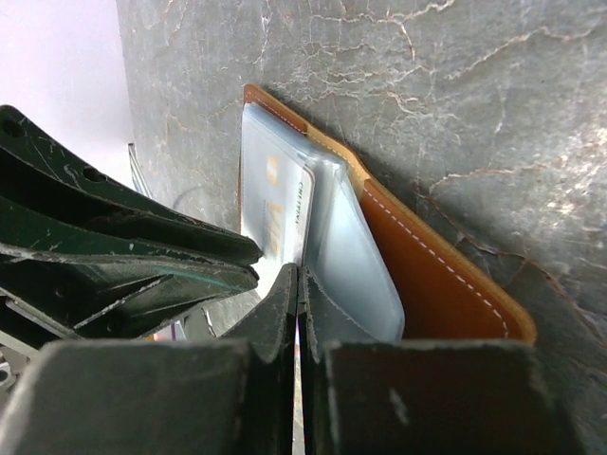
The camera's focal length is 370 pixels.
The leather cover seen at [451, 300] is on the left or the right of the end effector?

Looks like right.

